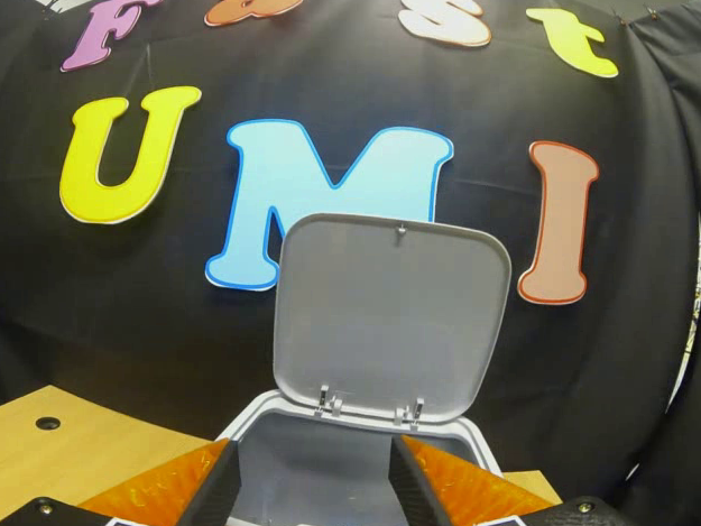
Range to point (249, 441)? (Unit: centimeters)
27 centimeters, roughly.
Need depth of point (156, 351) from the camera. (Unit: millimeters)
I'd estimate 536 millimeters.
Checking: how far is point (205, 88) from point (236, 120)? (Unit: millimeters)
Best guess: 114 millimeters.
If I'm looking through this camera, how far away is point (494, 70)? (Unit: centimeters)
I'd say 51 centimeters.
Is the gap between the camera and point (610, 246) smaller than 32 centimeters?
Nope
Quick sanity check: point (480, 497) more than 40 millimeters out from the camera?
Yep
